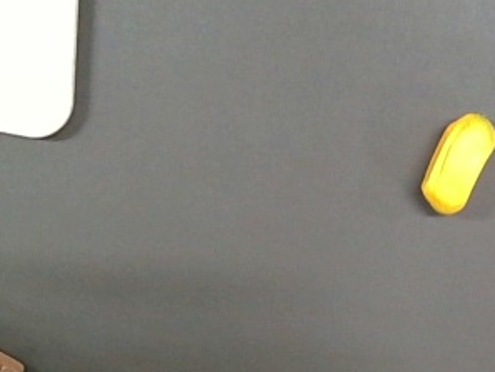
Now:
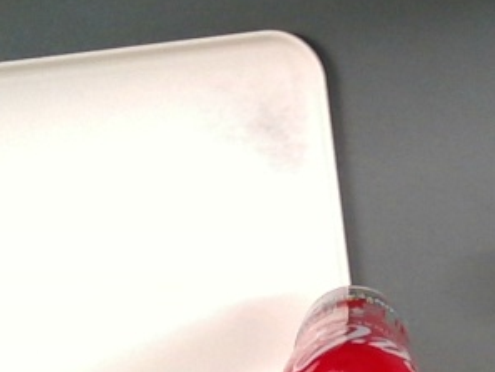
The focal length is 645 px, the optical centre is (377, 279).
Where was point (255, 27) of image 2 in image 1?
out of view
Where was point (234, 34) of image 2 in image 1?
out of view
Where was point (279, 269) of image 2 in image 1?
[19, 0]
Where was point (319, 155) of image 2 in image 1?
out of view
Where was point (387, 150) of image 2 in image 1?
out of view
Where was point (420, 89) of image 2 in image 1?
out of view
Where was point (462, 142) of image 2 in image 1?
out of view
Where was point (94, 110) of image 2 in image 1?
out of view
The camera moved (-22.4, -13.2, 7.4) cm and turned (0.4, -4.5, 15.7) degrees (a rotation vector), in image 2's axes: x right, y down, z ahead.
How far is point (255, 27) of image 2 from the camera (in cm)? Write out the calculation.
In image 1: out of view, so can't triangulate
Depth by eye: about 41.6 cm
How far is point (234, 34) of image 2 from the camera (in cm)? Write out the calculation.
In image 1: out of view, so can't triangulate
Depth by eye: about 41.6 cm
